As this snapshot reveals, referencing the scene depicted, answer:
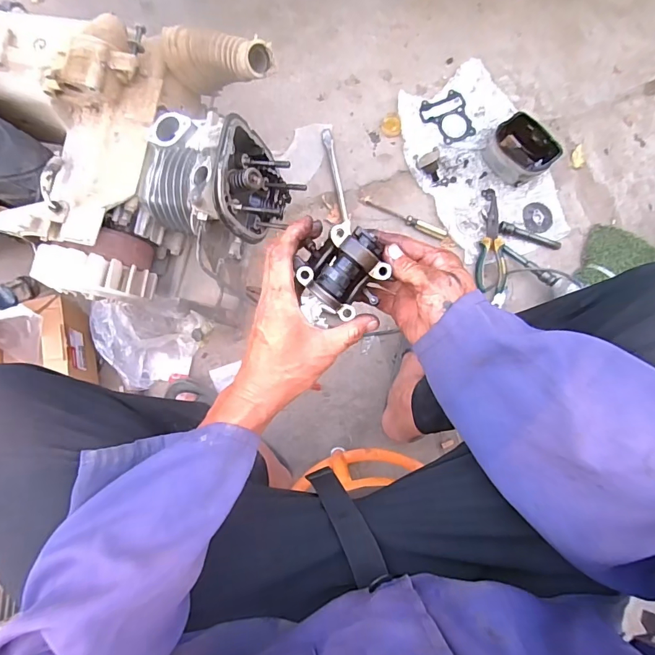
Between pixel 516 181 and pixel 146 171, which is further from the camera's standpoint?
pixel 516 181

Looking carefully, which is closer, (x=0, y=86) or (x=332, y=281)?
(x=332, y=281)

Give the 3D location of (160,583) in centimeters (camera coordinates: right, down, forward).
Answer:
(-11.7, 18.0, 29.5)

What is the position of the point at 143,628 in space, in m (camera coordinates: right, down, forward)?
(-0.127, 0.208, 0.290)

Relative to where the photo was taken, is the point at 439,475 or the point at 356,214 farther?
the point at 356,214

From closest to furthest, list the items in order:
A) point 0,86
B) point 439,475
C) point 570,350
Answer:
point 570,350, point 439,475, point 0,86

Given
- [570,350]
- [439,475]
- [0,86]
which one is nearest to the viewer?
[570,350]

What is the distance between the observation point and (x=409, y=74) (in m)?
0.801

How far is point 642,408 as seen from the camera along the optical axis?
1.083ft

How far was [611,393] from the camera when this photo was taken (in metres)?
0.335

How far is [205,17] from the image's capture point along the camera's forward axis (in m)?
0.773

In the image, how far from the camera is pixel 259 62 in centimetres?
44.3

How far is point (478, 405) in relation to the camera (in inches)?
14.20

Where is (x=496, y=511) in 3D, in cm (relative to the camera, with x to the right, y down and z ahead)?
(15.5, 16.9, 38.5)

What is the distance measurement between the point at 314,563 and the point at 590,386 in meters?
0.291

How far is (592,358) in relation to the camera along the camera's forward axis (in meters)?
0.345

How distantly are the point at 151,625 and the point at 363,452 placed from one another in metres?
0.426

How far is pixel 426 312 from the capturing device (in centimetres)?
36.2

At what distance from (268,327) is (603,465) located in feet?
0.935

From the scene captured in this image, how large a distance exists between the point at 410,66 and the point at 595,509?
2.623ft

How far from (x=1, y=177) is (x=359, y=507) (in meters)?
0.536

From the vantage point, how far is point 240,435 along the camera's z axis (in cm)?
34.8

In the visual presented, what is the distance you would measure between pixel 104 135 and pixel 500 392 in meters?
0.474
